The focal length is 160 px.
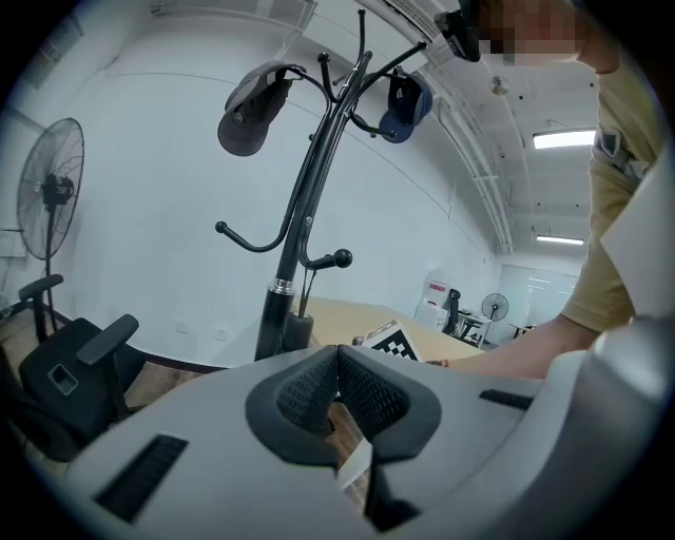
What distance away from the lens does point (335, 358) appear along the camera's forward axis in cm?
10.0

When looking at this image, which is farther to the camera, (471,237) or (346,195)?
(471,237)

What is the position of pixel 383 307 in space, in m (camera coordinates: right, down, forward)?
(0.474, 0.411, 1.592)

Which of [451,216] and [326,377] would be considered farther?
[451,216]

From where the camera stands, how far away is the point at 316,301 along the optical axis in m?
1.179

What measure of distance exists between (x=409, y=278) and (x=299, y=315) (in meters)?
1.858

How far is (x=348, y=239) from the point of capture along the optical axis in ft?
4.441

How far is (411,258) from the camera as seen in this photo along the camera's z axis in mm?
1811

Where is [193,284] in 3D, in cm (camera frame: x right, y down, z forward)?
(-93.8, 10.8, 83.2)

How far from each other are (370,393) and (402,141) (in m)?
0.528

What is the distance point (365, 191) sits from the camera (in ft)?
4.487

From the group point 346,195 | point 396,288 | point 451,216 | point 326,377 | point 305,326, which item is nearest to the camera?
point 326,377

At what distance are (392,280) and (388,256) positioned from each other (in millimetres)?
274

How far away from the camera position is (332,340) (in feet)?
2.200

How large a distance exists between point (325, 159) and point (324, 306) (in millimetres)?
967

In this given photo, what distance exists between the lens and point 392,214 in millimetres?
1568

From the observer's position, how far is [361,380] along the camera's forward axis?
8.1cm

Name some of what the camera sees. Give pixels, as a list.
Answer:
- black swivel office chair [63, 370]
- black pedestal fan [47, 195]
